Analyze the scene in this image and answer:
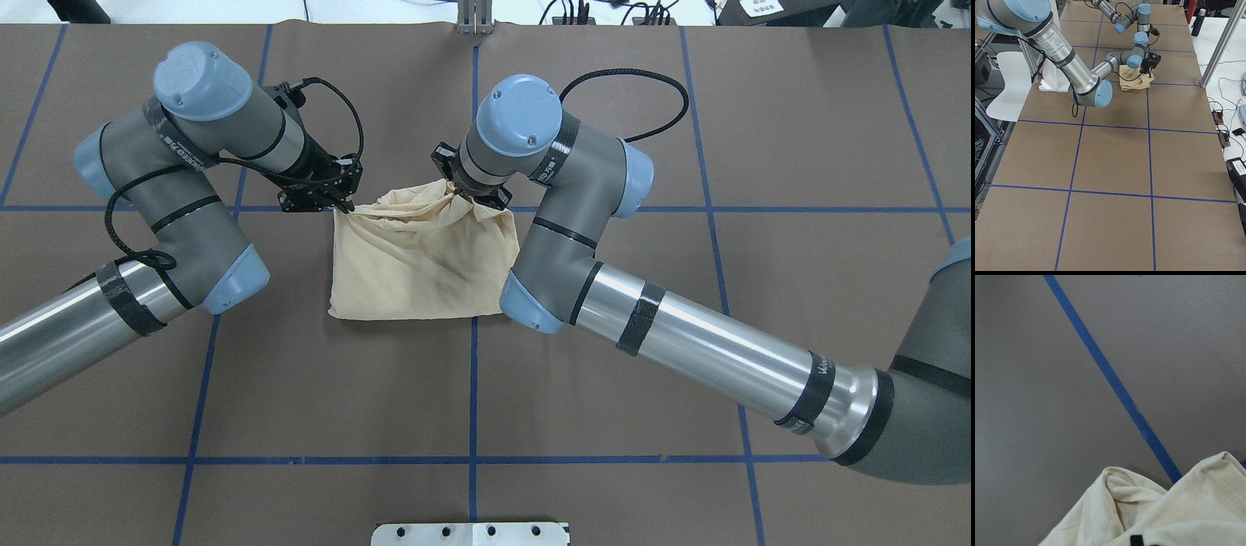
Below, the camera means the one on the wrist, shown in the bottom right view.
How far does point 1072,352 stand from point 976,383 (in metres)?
0.13

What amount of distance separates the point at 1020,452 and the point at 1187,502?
0.563ft

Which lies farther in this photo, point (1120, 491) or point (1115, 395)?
point (1115, 395)

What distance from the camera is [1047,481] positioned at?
0.26 meters

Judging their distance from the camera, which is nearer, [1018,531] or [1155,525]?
[1155,525]

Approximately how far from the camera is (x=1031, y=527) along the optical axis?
25.7cm

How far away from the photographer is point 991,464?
28.5 centimetres

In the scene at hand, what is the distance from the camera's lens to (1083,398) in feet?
0.82

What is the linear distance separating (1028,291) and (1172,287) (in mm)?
158

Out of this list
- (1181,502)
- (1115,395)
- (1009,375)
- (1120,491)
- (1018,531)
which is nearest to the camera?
(1181,502)

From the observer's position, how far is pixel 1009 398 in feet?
0.93

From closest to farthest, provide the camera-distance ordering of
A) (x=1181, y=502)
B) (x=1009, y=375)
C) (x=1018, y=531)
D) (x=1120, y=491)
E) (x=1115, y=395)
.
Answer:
(x=1181, y=502) → (x=1120, y=491) → (x=1115, y=395) → (x=1018, y=531) → (x=1009, y=375)

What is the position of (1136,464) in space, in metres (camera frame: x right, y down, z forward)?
(0.022, 0.047, 0.223)

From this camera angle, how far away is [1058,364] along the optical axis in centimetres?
26.4

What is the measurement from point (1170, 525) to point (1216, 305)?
0.17m

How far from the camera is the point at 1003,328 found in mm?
297

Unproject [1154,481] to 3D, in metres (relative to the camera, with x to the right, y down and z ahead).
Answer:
(0.036, 0.059, 0.215)

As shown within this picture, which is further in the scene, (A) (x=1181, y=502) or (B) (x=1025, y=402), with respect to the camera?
(B) (x=1025, y=402)

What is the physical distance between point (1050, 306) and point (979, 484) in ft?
0.67

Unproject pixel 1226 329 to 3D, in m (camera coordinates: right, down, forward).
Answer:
(0.092, -0.064, 0.204)

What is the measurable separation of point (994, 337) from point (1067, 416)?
0.13 meters

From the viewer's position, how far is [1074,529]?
232 millimetres

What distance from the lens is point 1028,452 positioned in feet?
0.88
